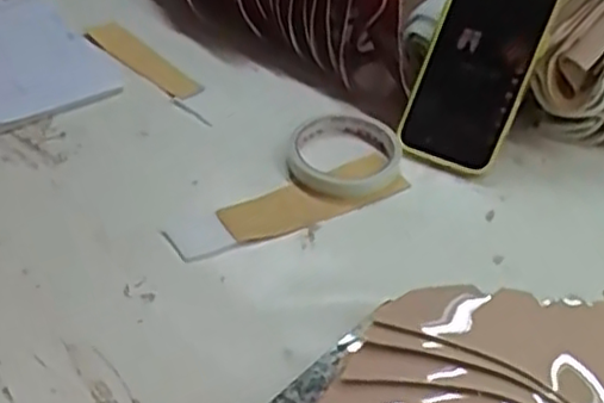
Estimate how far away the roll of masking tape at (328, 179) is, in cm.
63.5
